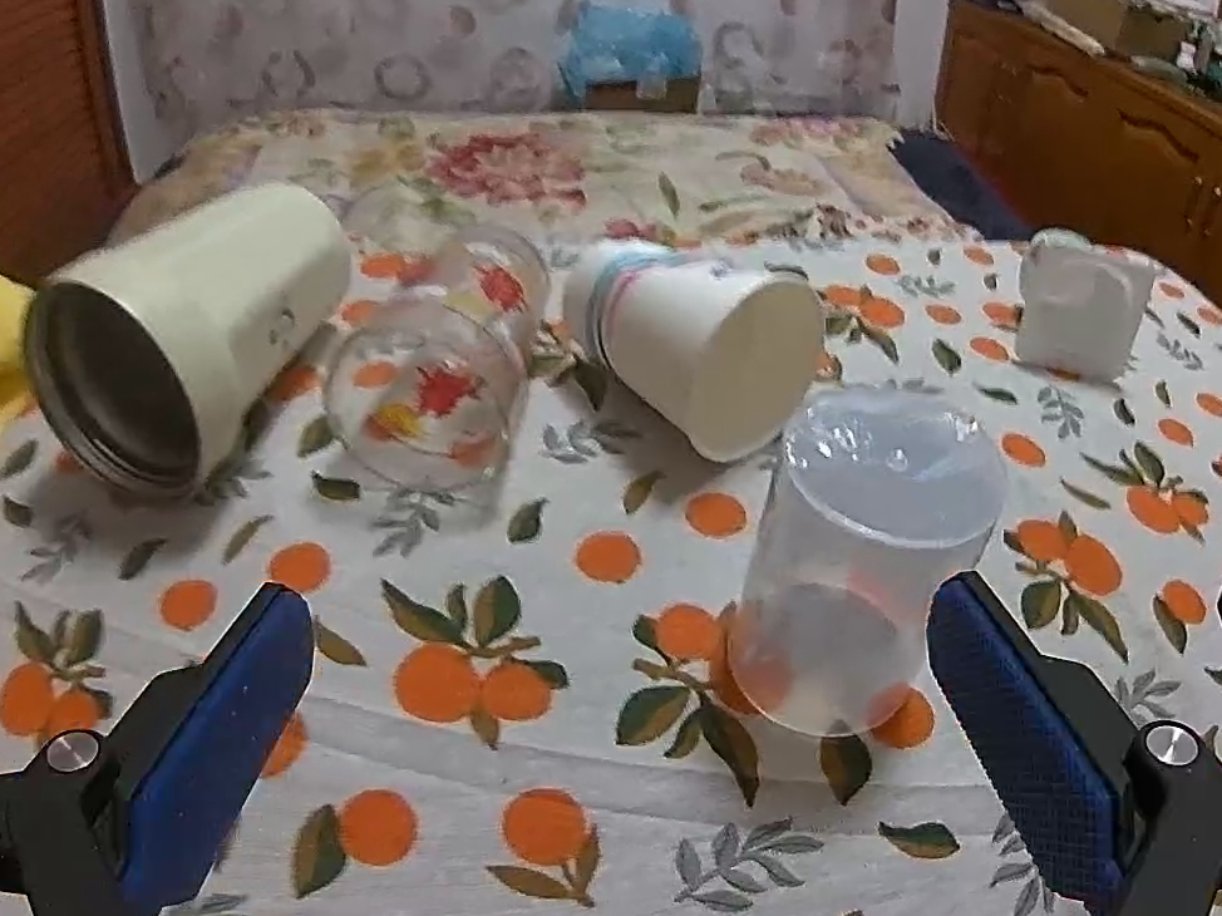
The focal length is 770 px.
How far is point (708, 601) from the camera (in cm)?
23.0
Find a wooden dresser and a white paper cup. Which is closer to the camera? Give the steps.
Wooden dresser: at (1094, 147), depth ≈ 151.6 cm
White paper cup: at (718, 345), depth ≈ 24.8 cm
Compare the depths: 24.8 < 151.6
Closer: white paper cup
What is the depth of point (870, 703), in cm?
18.3
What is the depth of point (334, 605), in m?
0.220
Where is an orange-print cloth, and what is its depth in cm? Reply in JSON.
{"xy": [530, 884], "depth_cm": 15.5}
